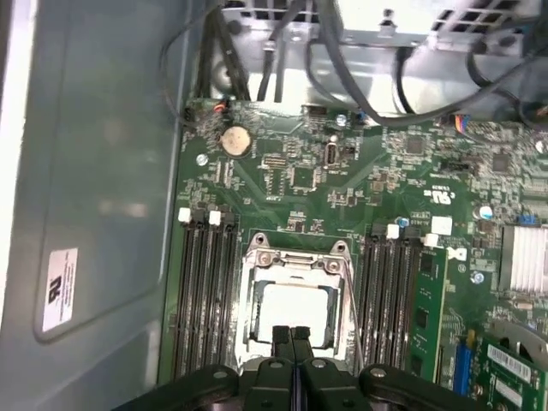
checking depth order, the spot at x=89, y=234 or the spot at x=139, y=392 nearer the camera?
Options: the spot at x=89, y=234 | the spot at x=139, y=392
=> the spot at x=89, y=234
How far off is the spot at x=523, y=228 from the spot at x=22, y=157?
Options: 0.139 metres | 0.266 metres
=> 0.266 metres
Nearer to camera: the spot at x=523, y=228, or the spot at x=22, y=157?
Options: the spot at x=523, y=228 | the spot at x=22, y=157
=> the spot at x=22, y=157
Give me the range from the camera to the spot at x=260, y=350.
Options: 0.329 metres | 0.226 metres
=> 0.226 metres
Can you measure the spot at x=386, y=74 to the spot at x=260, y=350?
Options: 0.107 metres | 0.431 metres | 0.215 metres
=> 0.215 metres
